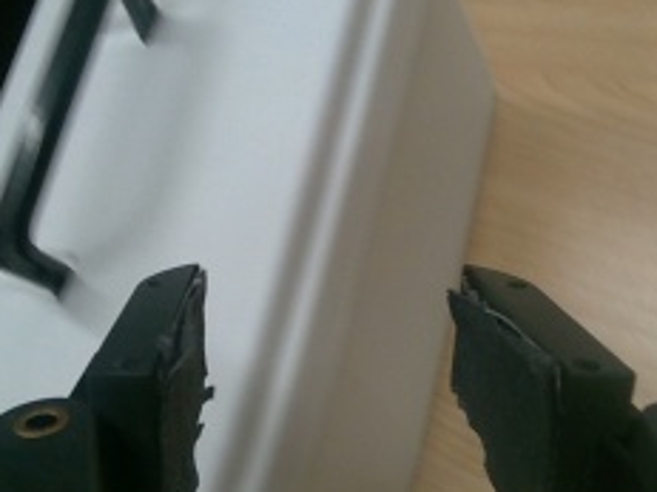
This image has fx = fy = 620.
### Point to the box, then give the depth in cm.
(288, 223), 16cm

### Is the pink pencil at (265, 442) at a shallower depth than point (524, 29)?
I can't answer that: there isn't a pink pencil in the photo.

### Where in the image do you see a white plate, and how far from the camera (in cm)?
I'd need a view that shows the white plate, and this one doesn't.

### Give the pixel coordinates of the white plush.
I can't answer that: there isn't a white plush in the photo.

